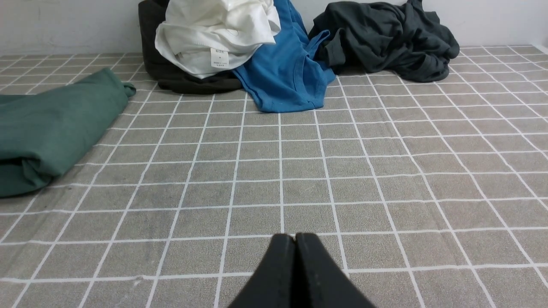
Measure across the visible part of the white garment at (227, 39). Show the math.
Actual span ≈ 18.9 cm
Endpoints: (155, 39), (274, 39)
Apparent span = 274 − 155 = 119 px
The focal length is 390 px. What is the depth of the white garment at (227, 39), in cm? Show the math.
Depth = focal length × actual span ÷ apparent span = 390 × 18.9 ÷ 119 = 61.9 cm
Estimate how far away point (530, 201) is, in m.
0.380
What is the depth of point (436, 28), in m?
0.686
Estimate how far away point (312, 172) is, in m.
0.427
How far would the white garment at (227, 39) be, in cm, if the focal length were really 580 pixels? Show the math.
Depth = focal length × actual span ÷ apparent span = 580 × 18.9 ÷ 119 = 92.1 cm
